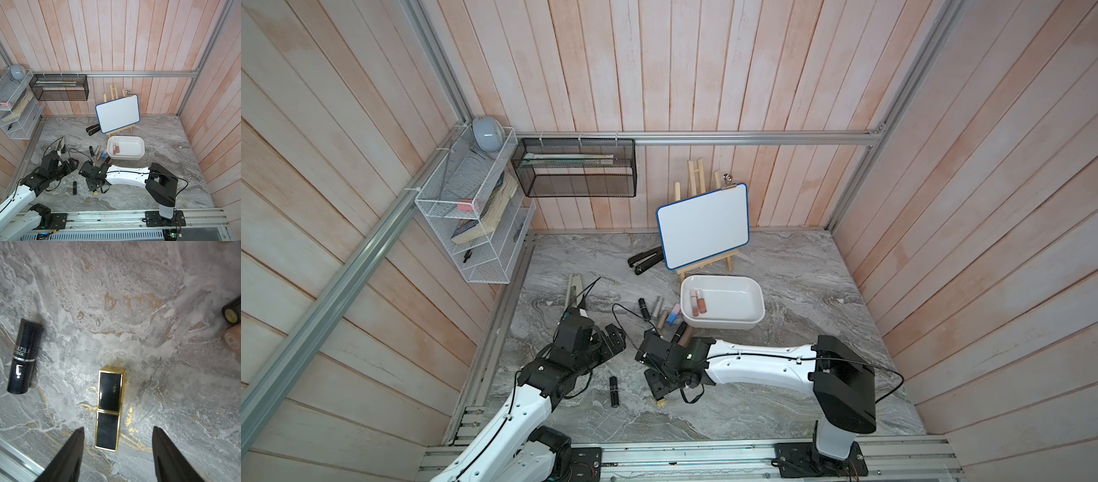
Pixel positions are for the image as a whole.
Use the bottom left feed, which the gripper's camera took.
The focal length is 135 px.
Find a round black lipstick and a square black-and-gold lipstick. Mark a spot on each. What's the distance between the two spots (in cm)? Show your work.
Round black lipstick: at (24, 355), depth ≈ 13.9 cm
Square black-and-gold lipstick: at (111, 408), depth ≈ 12.6 cm
Gap in the image plane ≈ 10.1 cm
Depth gap = 13.9 - 12.6 = 1.3 cm
Distance = sqrt(gap in the image plane^2 + depth gap^2) = sqrt(10.1^2 + 1.3^2) = 10.2 cm
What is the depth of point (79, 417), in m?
0.156
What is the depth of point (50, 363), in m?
0.154
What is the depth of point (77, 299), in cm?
14.2
